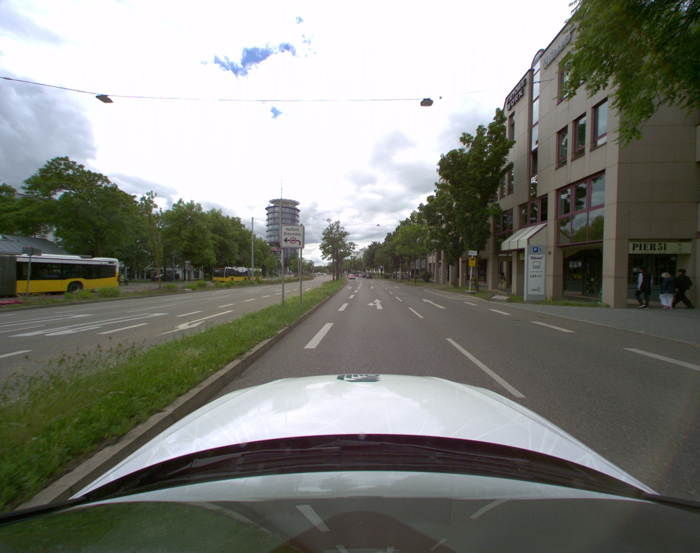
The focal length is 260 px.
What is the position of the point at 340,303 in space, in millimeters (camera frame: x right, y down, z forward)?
(-789, 1583, 14617)

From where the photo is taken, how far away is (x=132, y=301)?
16895 millimetres

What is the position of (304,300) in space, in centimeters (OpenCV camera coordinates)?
(-247, 121, 1280)

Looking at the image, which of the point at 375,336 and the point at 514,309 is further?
the point at 514,309

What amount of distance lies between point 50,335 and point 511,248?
72.0 feet

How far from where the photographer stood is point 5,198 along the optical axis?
3689cm

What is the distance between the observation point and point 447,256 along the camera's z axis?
86.5 ft

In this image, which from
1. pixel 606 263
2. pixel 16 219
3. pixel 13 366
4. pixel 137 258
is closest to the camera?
pixel 13 366

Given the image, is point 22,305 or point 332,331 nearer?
point 332,331

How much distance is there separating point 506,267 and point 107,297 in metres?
33.4

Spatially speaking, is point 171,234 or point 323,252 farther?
point 323,252

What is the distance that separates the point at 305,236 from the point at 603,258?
13659 millimetres

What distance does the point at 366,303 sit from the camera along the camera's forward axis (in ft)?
46.5

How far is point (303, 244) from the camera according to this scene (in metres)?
11.7

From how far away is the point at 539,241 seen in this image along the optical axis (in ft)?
52.1

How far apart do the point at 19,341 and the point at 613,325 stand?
15538 mm

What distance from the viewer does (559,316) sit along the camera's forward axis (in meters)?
9.29

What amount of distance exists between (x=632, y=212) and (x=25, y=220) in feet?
147

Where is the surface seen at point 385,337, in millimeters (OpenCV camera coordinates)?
(758, 1525, 6420)

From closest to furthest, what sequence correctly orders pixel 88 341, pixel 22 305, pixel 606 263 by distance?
pixel 88 341 → pixel 606 263 → pixel 22 305

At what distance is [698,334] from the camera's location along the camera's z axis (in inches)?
247

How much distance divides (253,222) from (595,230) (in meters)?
42.1

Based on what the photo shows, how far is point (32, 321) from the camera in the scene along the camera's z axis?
9.31 meters
